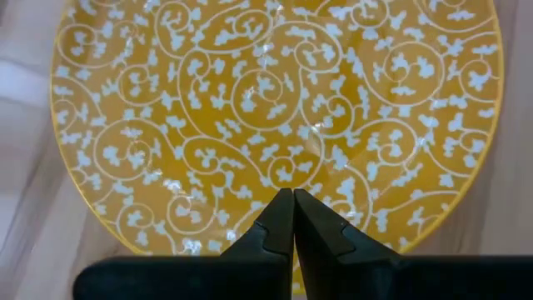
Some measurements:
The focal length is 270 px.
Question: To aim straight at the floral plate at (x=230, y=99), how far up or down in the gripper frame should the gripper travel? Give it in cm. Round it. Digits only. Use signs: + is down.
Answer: -3

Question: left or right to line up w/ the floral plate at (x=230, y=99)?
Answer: left

